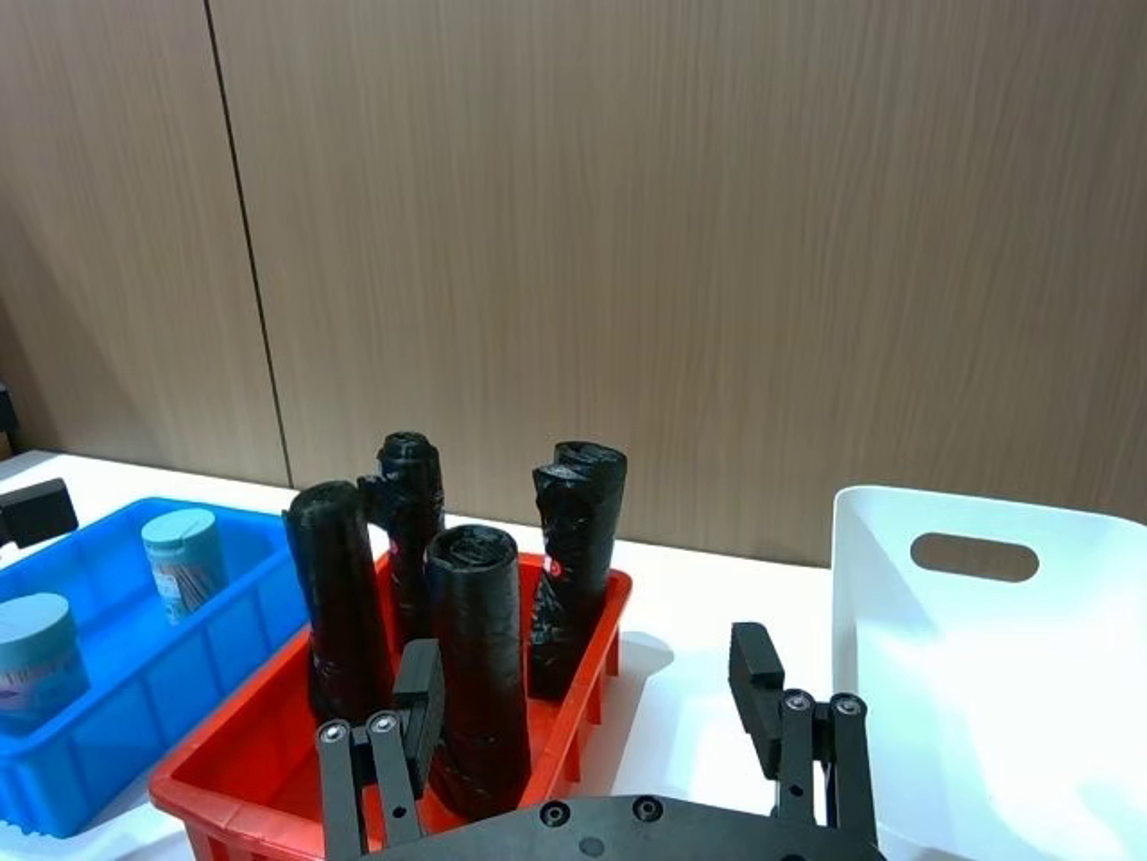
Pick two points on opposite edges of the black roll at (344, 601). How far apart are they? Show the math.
Physical span ≈ 3.6 cm
Opposite edges: (309, 607), (376, 597)
Span in pixels = sqrt((376 - 309)^2 + (607 - 597)^2) = 68 px
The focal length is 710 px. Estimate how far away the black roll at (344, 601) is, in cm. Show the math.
Depth = focal length * physical span / span in pixels = 710 * 3.6 / 68 = 37.6 cm
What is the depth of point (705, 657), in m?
0.506
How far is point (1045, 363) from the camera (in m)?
0.502
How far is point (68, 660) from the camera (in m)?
0.396
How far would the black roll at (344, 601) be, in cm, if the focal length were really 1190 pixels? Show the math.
Depth = focal length * physical span / span in pixels = 1190 * 3.6 / 68 = 63.0 cm
